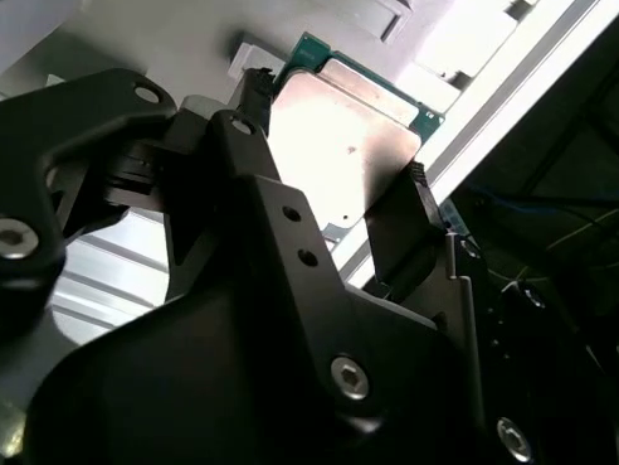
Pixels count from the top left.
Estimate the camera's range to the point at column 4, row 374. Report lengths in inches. 2.3 in
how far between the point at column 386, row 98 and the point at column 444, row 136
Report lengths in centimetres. 14.5 cm
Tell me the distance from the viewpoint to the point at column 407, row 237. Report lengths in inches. 5.6 in
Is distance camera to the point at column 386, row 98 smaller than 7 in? Yes
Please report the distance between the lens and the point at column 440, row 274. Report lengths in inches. 4.7 in
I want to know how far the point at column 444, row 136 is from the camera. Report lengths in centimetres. 27.2 cm
